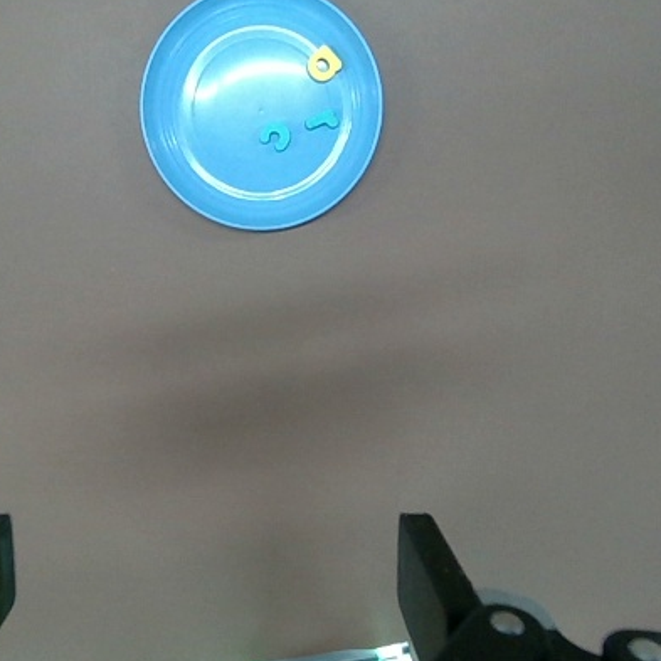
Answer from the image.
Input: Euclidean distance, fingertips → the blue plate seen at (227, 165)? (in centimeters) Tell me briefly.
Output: The distance from the fingertips to the blue plate seen at (227, 165) is 42.2 cm.
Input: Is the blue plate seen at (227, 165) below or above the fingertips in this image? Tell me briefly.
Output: The blue plate seen at (227, 165) appears above the fingertips in the image.
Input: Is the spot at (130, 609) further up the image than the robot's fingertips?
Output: No.
